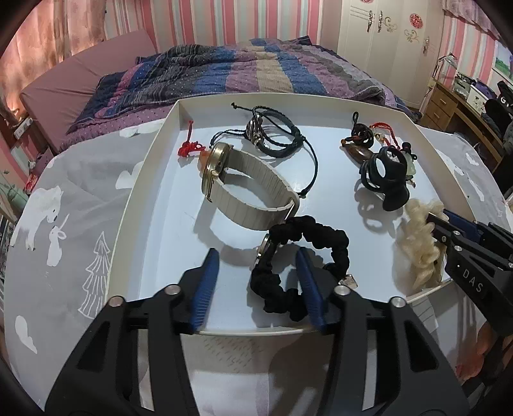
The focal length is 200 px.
Tell me how far into the scene the white tray sits, measured from the camera. (in inches) Round it. Just the number.
6
So how far is the watch at (252, 217) from the black scrunchie at (280, 301), in inches? Round it. Just the number.
2
Does the watch measure less than 6 inches from side to side?
Yes.
farther from camera: the watch or the black scrunchie at (280, 301)?
watch
